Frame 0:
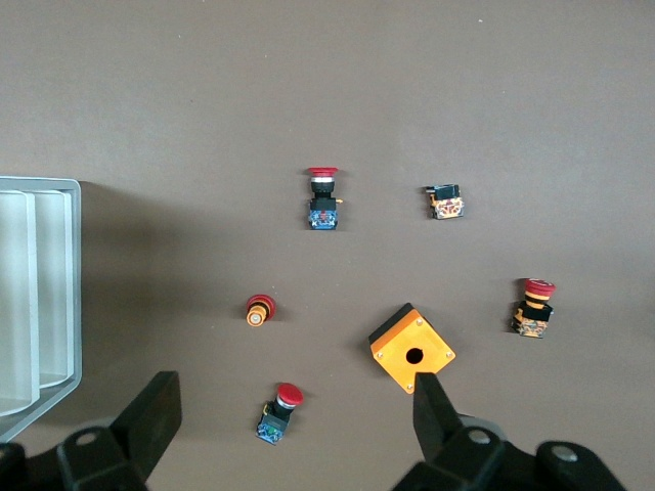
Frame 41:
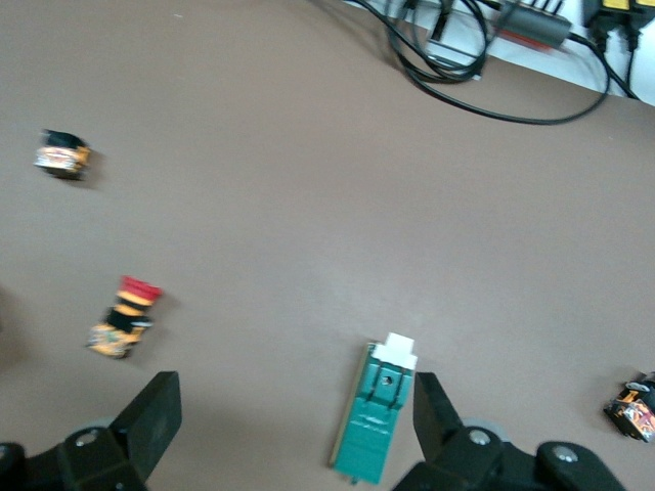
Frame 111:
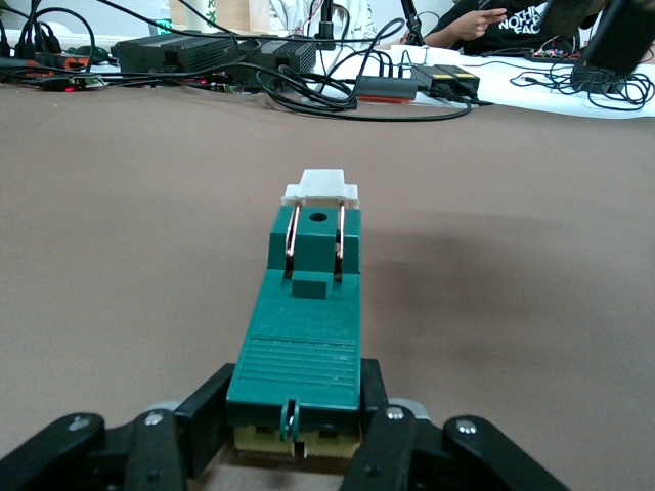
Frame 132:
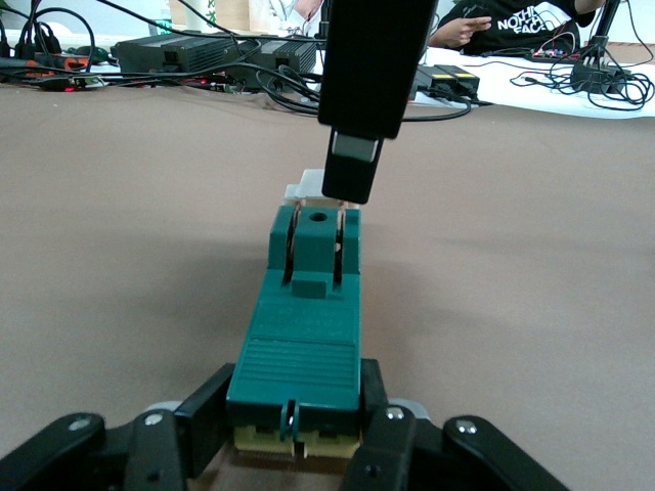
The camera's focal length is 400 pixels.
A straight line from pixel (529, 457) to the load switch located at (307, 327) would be 8.0 centimeters long.
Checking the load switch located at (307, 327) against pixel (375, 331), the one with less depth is the load switch located at (307, 327).
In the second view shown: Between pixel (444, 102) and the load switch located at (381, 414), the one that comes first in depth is the load switch located at (381, 414).
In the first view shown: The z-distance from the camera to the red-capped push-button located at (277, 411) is 53.8 centimeters.
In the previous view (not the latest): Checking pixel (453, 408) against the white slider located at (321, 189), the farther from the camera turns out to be the white slider located at (321, 189).
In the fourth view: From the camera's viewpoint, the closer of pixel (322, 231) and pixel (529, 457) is pixel (529, 457).
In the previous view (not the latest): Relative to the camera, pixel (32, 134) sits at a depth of 40.6 centimeters.
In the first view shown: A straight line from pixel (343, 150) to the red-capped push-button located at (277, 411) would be 35.9 centimeters long.
